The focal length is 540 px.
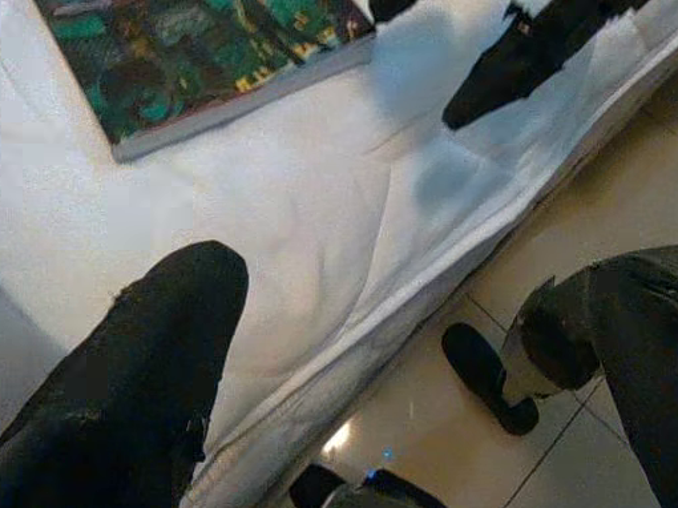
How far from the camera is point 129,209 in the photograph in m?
0.272

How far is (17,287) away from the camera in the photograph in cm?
25.4

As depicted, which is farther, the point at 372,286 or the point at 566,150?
the point at 566,150

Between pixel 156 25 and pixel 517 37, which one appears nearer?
pixel 517 37

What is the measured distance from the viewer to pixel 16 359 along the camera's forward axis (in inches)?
8.52

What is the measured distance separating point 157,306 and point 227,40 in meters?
0.244

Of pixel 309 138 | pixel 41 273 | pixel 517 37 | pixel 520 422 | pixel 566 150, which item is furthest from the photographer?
pixel 520 422

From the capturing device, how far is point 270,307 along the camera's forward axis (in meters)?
0.286

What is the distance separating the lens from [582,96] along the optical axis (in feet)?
1.226

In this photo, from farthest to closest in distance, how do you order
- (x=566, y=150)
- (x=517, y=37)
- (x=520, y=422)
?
(x=520, y=422), (x=566, y=150), (x=517, y=37)

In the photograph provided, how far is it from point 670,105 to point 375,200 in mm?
980

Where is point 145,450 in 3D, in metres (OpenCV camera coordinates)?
(-0.023, 0.024, 0.068)

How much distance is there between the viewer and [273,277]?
0.940ft

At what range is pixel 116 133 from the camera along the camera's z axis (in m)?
0.265

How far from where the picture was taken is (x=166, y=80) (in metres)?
0.276

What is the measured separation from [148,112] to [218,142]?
3.7 cm

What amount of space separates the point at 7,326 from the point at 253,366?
112 millimetres

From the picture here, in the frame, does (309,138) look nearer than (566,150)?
Yes

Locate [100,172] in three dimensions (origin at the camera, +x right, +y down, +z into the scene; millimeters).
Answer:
(-118, -41, 274)

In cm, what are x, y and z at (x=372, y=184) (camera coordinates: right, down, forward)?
(1.9, -3.9, 30.8)

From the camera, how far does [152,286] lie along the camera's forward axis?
0.082 metres

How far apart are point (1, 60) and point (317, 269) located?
0.198 m

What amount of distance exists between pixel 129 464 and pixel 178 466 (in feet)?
0.038
